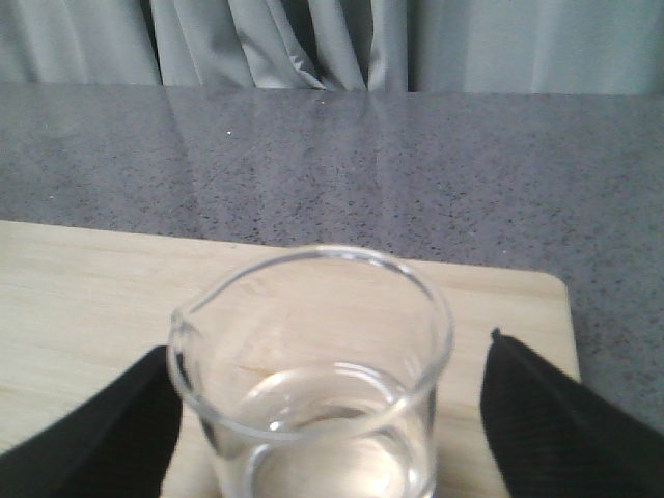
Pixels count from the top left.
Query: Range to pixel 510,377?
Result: approximately 10.0 cm
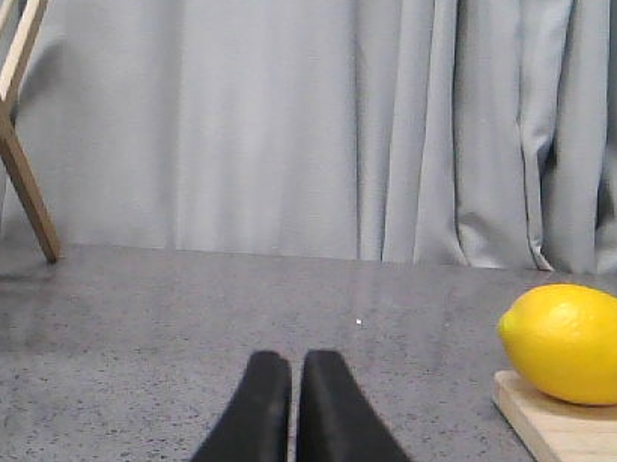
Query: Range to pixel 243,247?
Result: approximately 80.5 cm
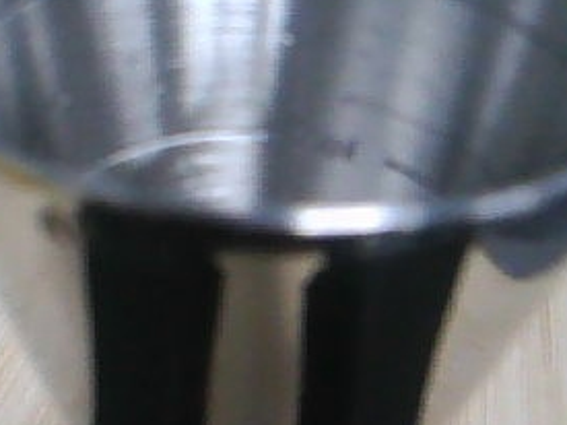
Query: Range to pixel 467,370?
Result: approximately 6.8 cm
